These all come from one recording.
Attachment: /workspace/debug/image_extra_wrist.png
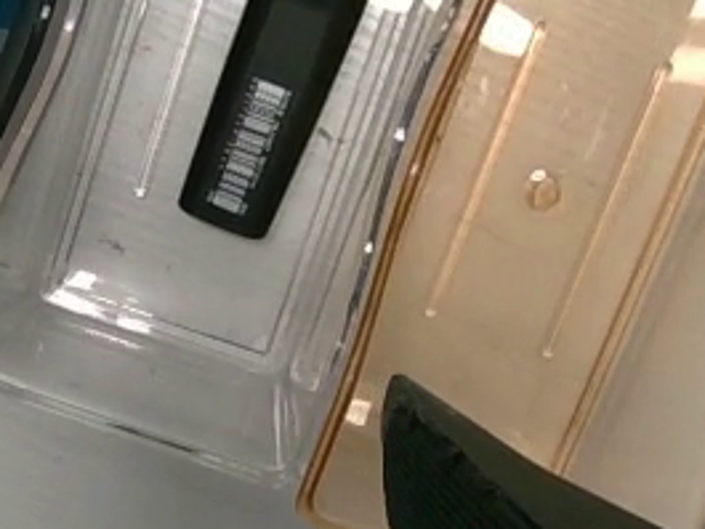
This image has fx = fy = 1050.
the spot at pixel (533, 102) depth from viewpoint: 27.1cm.
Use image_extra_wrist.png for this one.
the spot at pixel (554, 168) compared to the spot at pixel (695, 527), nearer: The spot at pixel (695, 527).
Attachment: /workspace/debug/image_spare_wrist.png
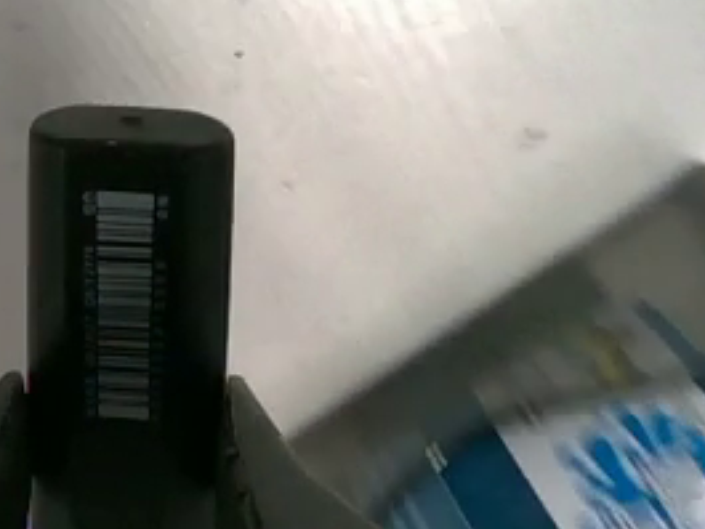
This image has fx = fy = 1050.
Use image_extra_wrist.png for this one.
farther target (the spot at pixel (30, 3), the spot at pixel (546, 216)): The spot at pixel (546, 216).
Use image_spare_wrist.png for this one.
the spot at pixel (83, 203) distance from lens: 12.2cm.
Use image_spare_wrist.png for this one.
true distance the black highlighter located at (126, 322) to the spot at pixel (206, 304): 1.0cm.
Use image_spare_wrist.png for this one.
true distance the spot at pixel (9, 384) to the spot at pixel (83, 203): 3.1cm.
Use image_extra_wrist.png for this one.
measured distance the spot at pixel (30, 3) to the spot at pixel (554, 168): 13.5cm.
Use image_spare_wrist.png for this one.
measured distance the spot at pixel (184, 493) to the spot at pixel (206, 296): 3.0cm.
